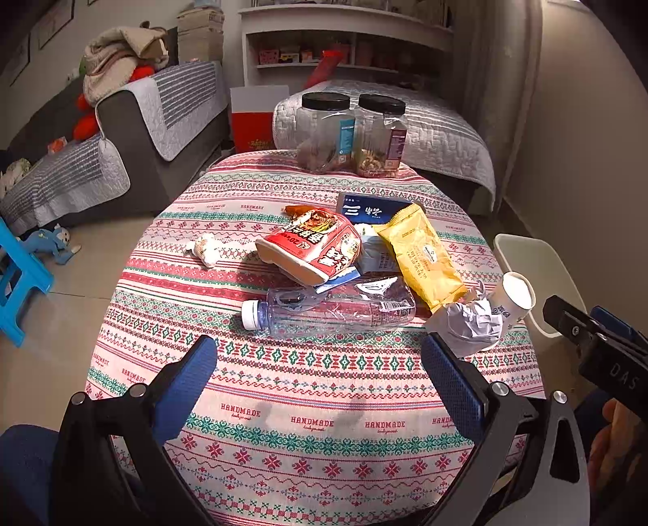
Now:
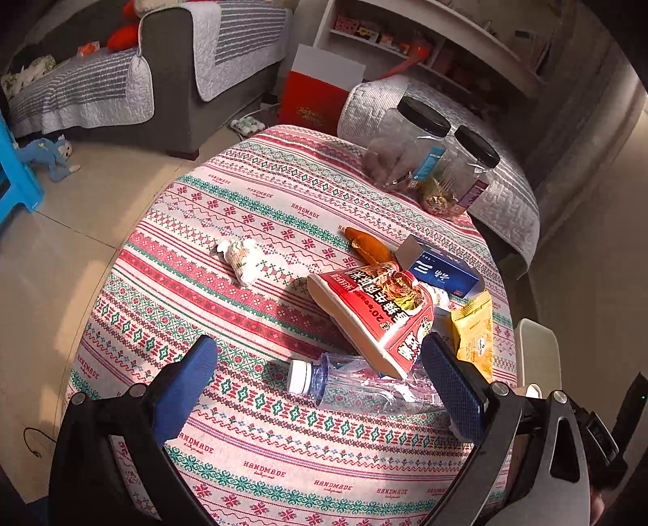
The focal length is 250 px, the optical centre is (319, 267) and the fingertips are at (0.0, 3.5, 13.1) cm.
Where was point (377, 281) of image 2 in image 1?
[297, 222]
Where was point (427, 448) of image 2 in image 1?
[413, 371]
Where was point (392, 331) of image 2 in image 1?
[308, 247]
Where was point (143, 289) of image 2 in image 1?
[138, 292]
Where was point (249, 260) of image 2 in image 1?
[208, 247]
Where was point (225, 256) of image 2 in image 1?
[193, 251]
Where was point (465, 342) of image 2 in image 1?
[404, 249]
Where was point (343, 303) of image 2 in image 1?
[272, 244]
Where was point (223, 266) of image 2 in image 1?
[194, 260]
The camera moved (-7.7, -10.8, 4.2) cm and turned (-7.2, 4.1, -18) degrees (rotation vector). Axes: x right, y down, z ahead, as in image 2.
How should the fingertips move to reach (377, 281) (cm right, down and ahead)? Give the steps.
Same point in image 1: (297, 222)
Lens distortion: small
Without the rotation = (297, 222) rotated by (7.2, -4.1, 18) degrees = (299, 181)
Parallax in y = 181 - 281 = -100 px
Pixels from centre = 181 - 267 = -86 px
Depth = (focal length · move down - pixels from centre · move ahead) / parallax = (250 · (-10.8) - (-86) · 4.2) / (-100) = (-2700 - (-361.2)) / (-100) = -2338.8 / (-100) = 23.4 cm
Right of the camera ≈ 5.6 cm
Down from the camera ≈ 1.2 cm
From the fingertips = (right, down, depth) - fingertips = (5.6, 1.2, 23.4) - (0.0, 3.5, 13.1) = (5.6, -2.3, 10.3) cm
Between the fingers? no
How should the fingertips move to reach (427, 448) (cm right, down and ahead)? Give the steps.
Same point in image 1: (413, 371)
Lens distortion: too large to triangulate
Depth by eye ≈ 21.5 cm
Right of the camera ≈ 12.6 cm
Down from the camera ≈ 21.2 cm
From the fingertips = (right, down, depth) - fingertips = (12.6, 21.2, 21.5) - (0.0, 3.5, 13.1) = (12.6, 17.7, 8.4) cm
Between the fingers? no
